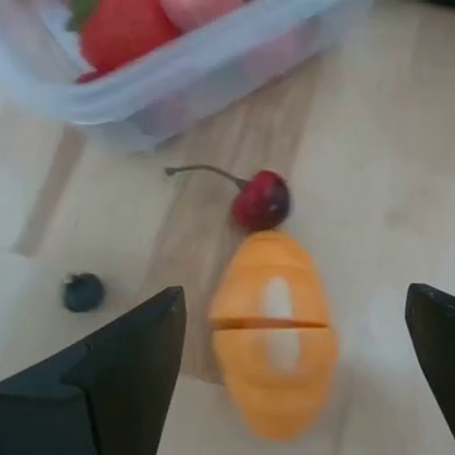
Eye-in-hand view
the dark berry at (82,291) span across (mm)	15
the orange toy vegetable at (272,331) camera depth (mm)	126
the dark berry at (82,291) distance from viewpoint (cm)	15
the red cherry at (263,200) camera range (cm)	16
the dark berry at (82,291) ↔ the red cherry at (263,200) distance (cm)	8
